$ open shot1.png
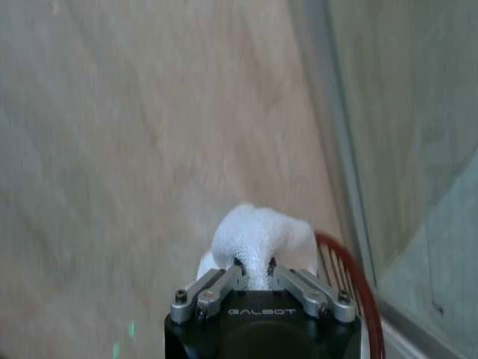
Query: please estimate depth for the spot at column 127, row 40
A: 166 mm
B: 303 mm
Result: B: 303 mm
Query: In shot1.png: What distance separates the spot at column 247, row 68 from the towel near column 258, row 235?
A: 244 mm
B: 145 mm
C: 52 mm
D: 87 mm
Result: A: 244 mm
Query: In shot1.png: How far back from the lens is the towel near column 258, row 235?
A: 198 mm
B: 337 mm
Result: A: 198 mm
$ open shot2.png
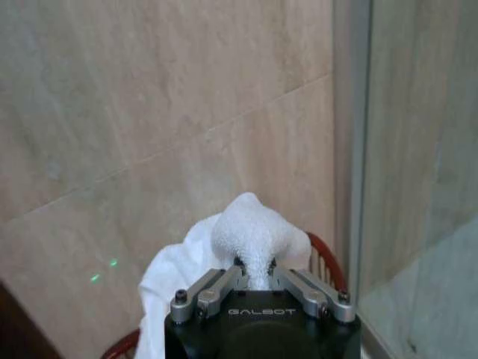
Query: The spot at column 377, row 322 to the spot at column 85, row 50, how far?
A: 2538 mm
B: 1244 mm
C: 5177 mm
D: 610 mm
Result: D: 610 mm
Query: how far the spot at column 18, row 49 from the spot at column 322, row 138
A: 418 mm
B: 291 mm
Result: A: 418 mm
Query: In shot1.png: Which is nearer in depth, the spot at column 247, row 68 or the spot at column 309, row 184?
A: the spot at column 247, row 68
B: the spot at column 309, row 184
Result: A: the spot at column 247, row 68
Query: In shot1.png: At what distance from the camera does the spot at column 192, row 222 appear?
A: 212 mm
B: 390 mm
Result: B: 390 mm
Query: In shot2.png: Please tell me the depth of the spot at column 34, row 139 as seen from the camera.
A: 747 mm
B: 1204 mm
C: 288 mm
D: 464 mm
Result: C: 288 mm
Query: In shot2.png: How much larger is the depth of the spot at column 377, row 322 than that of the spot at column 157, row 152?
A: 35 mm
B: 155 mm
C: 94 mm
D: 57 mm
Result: B: 155 mm
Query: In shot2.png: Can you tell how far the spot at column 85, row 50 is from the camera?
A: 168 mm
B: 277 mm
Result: B: 277 mm
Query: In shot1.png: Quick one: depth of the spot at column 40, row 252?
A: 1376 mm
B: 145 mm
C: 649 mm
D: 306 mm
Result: D: 306 mm
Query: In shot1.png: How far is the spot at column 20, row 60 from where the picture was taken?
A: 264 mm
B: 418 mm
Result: A: 264 mm
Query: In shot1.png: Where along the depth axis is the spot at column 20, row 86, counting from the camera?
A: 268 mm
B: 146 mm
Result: A: 268 mm
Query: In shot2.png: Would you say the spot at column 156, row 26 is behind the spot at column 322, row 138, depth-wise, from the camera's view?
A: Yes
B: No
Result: B: No
